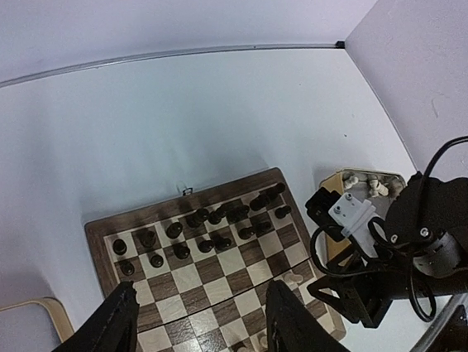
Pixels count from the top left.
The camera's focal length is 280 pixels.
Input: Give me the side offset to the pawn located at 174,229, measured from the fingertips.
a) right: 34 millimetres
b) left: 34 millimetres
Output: b
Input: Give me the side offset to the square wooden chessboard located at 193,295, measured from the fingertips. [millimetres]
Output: Left: 12 millimetres
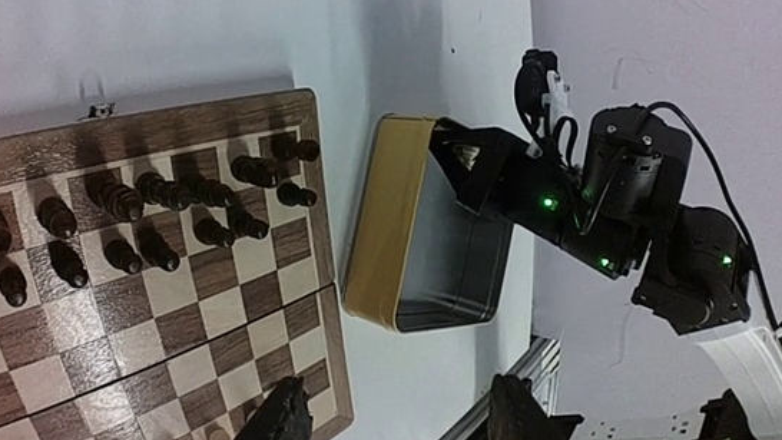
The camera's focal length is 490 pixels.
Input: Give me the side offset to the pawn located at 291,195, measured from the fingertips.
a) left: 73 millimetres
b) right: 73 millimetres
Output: a
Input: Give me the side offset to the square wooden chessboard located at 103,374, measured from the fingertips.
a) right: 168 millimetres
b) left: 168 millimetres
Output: b
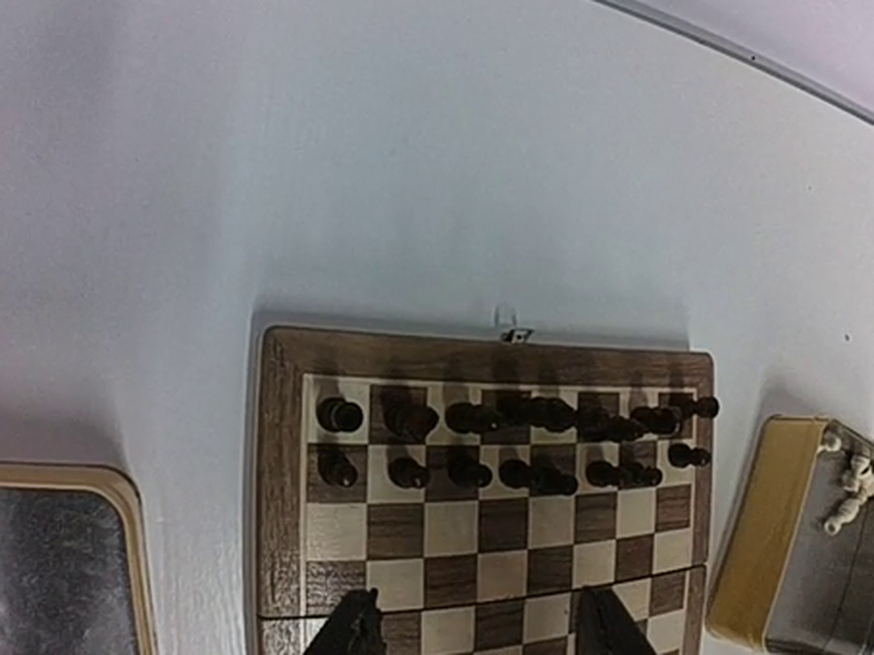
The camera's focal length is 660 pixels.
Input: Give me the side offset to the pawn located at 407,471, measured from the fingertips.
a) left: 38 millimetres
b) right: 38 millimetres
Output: a
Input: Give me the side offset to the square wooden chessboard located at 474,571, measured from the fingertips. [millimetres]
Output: Left: 6 millimetres
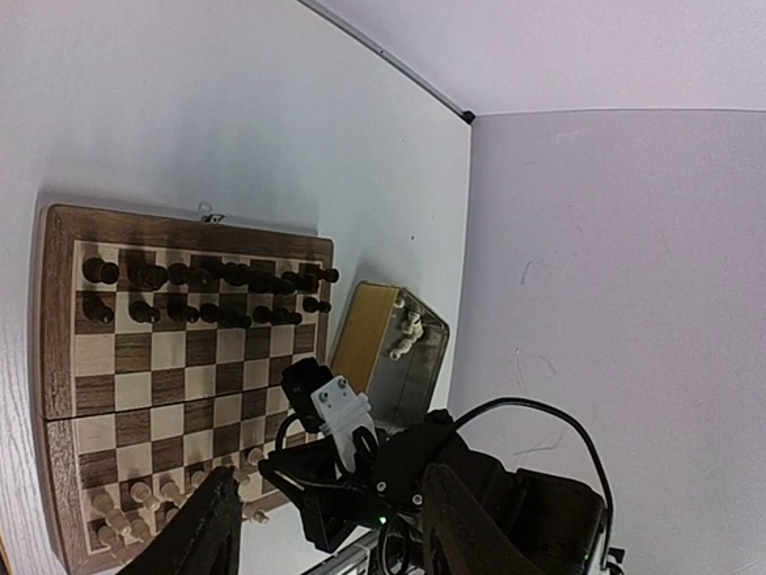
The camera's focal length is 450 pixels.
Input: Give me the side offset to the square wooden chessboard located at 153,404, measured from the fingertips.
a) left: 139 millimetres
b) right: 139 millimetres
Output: a
